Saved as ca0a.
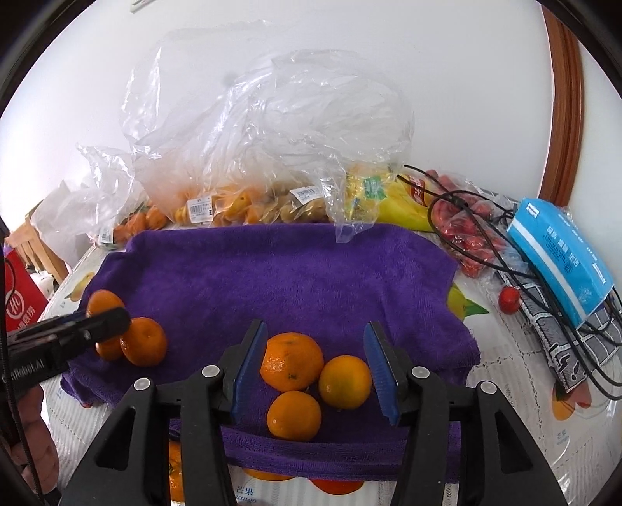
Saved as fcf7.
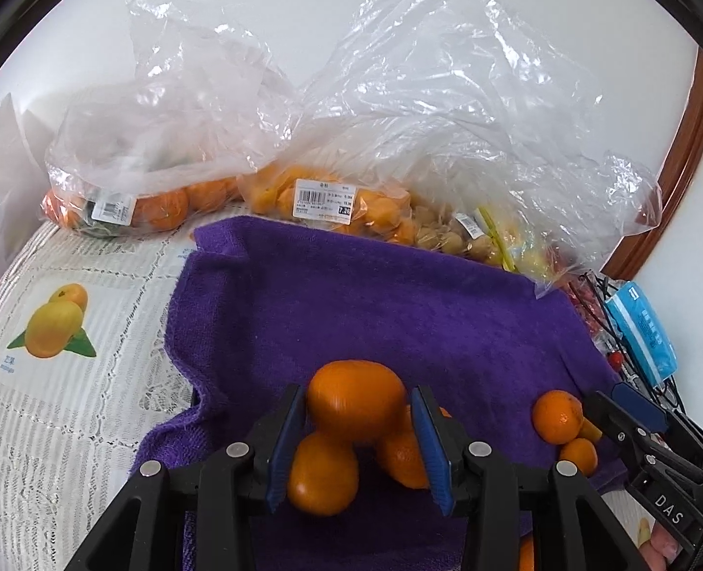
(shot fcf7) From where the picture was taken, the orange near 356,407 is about ninety-four millimetres away.
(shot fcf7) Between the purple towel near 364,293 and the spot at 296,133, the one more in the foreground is the spot at 296,133.
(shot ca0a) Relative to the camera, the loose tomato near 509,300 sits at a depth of one hundred seventy-two millimetres.
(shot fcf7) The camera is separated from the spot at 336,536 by one hundred millimetres.
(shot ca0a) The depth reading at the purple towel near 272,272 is two hundred forty millimetres.
